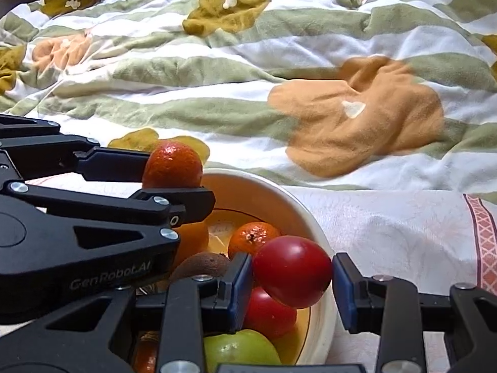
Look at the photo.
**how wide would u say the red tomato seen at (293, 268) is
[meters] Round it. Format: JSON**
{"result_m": 0.03}

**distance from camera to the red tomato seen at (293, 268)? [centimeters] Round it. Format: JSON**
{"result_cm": 13}

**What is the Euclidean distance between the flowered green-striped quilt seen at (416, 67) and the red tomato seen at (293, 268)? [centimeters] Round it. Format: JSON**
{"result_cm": 53}

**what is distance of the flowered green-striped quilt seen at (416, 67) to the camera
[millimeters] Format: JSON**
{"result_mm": 577}

